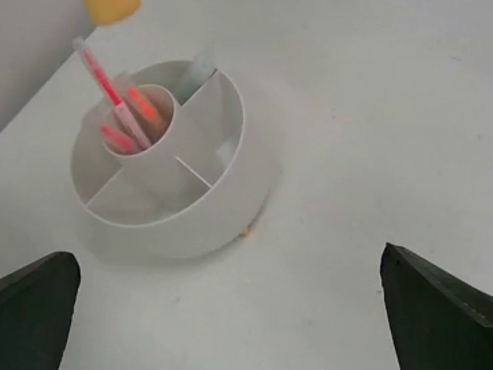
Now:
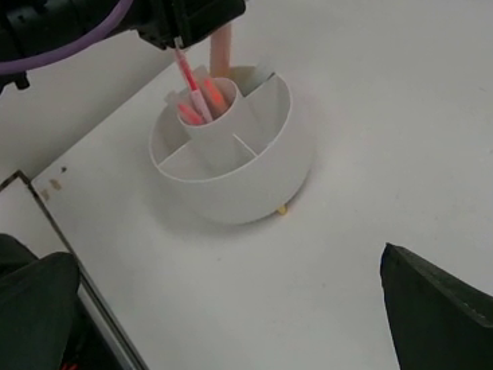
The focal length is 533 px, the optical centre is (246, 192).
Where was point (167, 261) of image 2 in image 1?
[114, 307]
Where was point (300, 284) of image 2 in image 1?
[281, 324]
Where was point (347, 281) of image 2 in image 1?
[337, 315]
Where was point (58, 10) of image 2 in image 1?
moved
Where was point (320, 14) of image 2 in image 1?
out of view
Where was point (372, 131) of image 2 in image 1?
[336, 120]
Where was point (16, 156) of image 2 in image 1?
out of view
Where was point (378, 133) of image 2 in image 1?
[343, 123]
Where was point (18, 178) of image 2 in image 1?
out of view
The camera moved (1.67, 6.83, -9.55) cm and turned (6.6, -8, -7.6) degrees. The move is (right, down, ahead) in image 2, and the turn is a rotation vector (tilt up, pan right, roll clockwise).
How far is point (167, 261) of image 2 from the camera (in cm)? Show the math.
Match in image 1: (114, 307)
Lens distortion: small
With the camera's turn undone = (114, 307) rotated by (-6.6, 8, 7.6) degrees = (170, 355)
Parallax in y = 355 - 261 = 94 px
Pixels from centre = 355 - 192 = 163 px
Depth = (focal length * move down - pixels from centre * move ahead) / parallax = (533 * 6.83 - 163 * (-9.55)) / 94 = (3640.39 - (-1556.65)) / 94 = 5197.04 / 94 = 55.3 cm
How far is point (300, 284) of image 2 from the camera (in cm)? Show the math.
Match in image 1: (281, 324)
Lens distortion: small
With the camera's turn undone = (281, 324) rotated by (-6.6, 8, 7.6) degrees = (336, 403)
Parallax in y = 403 - 284 = 119 px
Pixels from centre = 403 - 192 = 211 px
Depth = (focal length * move down - pixels from centre * move ahead) / parallax = (533 * 6.83 - 211 * (-9.55)) / 119 = (3640.39 - (-2015.05)) / 119 = 5655.44 / 119 = 47.5 cm
